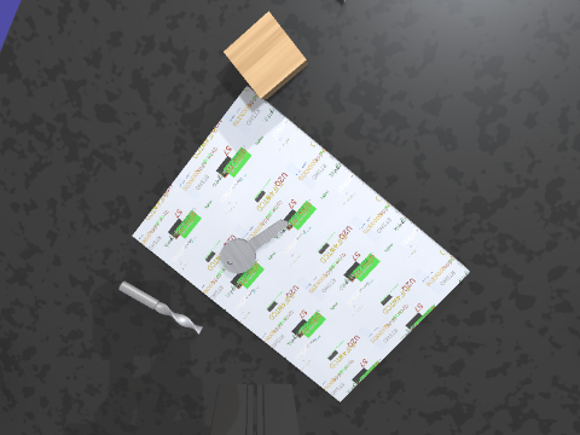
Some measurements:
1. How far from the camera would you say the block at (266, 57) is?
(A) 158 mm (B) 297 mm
B
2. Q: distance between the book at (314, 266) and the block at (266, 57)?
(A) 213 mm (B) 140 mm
B
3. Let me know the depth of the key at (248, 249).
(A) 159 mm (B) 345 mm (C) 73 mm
B
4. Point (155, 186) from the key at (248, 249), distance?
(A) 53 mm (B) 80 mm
B
